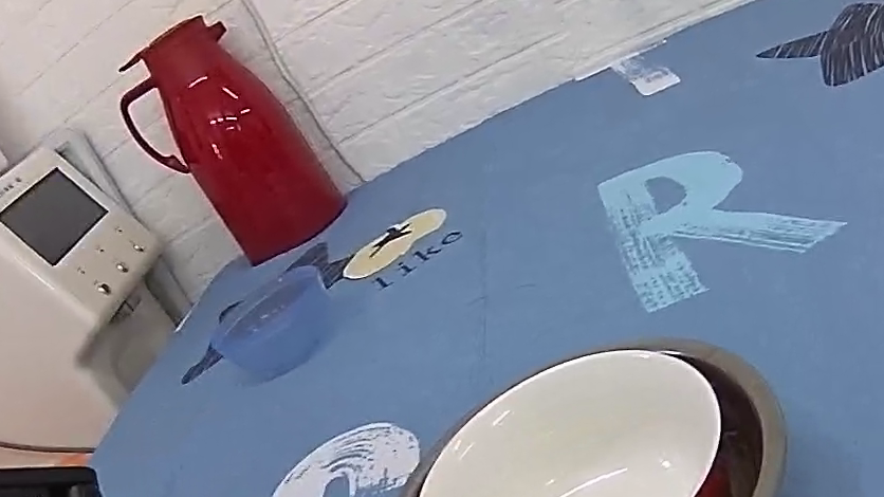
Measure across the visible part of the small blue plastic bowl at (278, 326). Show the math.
Physical span: about 8.9 cm
Opposite edges: (233, 362), (325, 289)
Apparent span = sqrt((325 - 233)^2 + (362 - 289)^2) = 117 px
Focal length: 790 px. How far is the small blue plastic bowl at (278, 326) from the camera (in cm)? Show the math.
Depth = focal length * physical span / apparent span = 790 * 8.9 / 117 = 60.1 cm
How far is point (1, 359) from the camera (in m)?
0.84
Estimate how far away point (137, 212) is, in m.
1.00
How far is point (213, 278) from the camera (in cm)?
98.6
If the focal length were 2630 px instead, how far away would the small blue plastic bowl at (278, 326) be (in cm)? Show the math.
Depth = focal length * physical span / apparent span = 2630 * 8.9 / 117 = 200.1 cm
